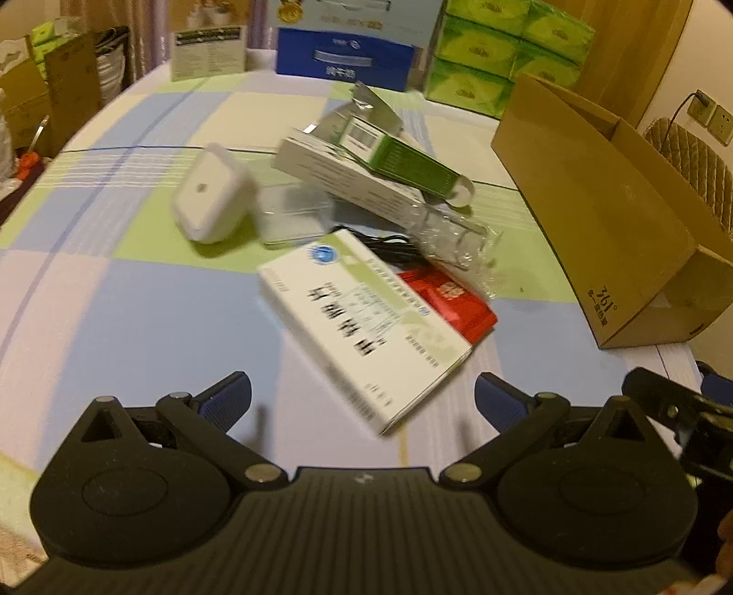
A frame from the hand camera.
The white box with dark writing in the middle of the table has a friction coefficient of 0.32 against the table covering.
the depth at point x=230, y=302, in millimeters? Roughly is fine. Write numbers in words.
two hundred six millimetres
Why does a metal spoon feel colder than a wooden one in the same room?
Metal conducts heat away from your hand faster than wood does.
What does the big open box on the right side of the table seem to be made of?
It seems to be made of brown cardboard.
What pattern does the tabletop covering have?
Pale blue, green and white checks
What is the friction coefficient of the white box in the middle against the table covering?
0.32
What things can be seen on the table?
Several small boxes, a red packet, clear plastic items, a large open carton and stacked green boxes
